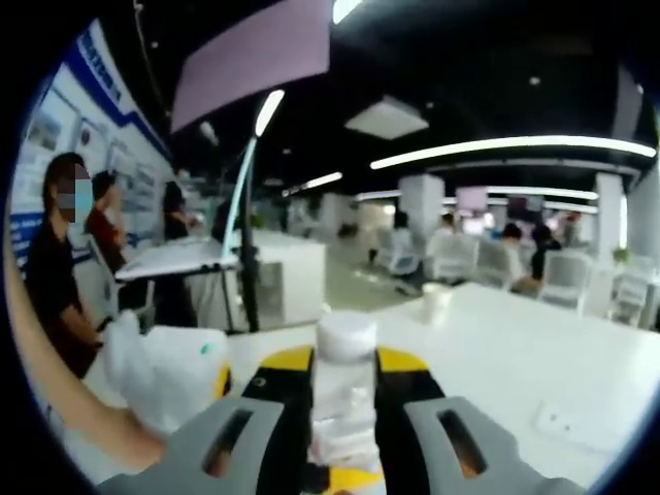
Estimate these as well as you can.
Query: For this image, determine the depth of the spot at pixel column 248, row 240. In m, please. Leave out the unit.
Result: 0.51
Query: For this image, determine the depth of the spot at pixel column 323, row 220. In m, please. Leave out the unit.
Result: 5.02
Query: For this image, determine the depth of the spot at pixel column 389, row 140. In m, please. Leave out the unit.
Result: 3.56
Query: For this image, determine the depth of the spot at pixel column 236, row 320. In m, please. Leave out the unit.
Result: 1.54
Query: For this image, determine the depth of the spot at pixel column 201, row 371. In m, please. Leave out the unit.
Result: 0.09
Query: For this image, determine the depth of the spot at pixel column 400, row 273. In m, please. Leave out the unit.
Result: 2.73
